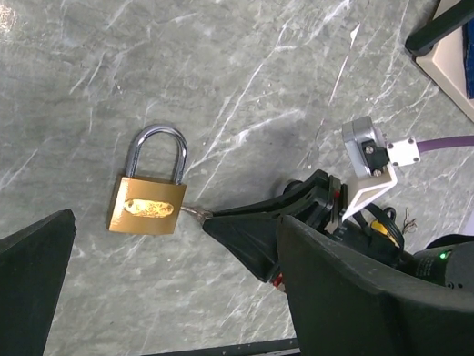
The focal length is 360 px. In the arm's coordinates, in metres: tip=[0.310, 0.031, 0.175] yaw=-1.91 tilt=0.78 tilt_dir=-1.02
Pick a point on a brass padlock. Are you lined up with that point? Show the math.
Brass padlock: at (148, 203)
Where the gripper would land if lowered straight down: (74, 147)
Gap right in the image: about 0.056 m
Gap up in the image: about -0.053 m
Image right, in the arm's axes = (cos(yaw), sin(yaw)) = (cos(-1.91), sin(-1.91)) = (-0.333, -0.943)
Image up, in the arm's axes = (-sin(yaw), cos(yaw)) = (0.943, -0.333)
Move = gap right * image right + gap up * image up = 0.056 * (-0.333, -0.943) + (-0.053) * (0.943, -0.333) = (-0.069, -0.035) m
New position = tip + move = (0.310, 0.031) + (-0.069, -0.035) = (0.241, -0.004) m
Length of the move = sqrt((-0.069)^2 + (-0.035)^2) = 0.077 m
Lined up (within 0.02 m)? 0.077 >= 0.02, so no
